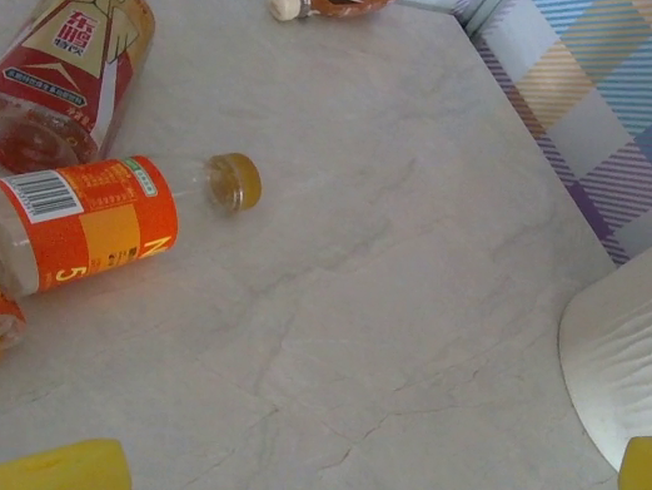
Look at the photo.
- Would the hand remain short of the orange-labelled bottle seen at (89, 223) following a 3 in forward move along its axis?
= Yes
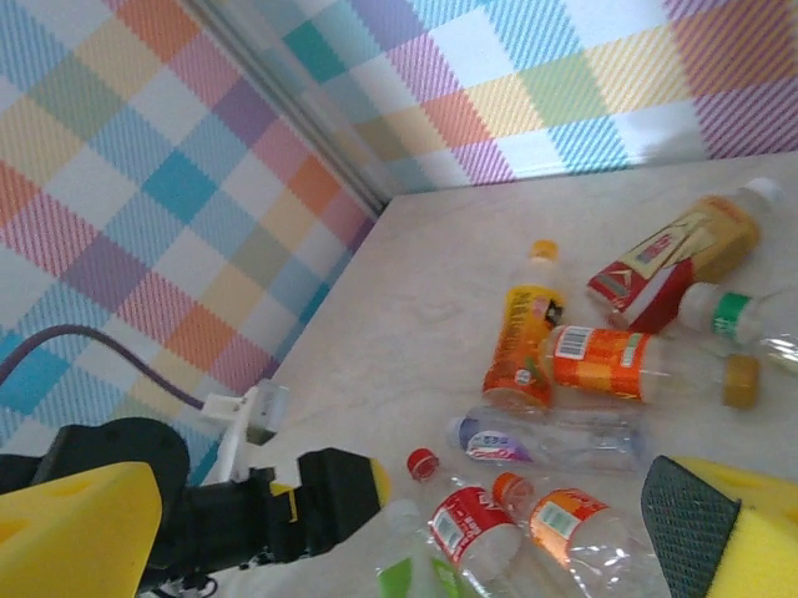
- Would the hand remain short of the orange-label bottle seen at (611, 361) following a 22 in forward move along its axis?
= No
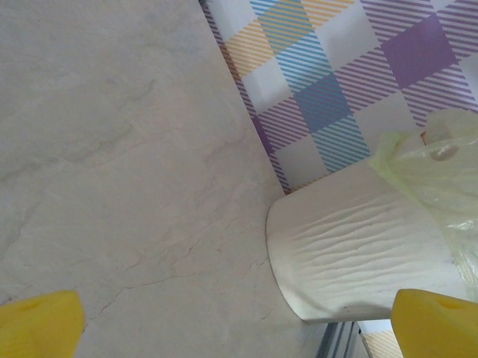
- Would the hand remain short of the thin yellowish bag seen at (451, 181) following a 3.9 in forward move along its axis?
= Yes
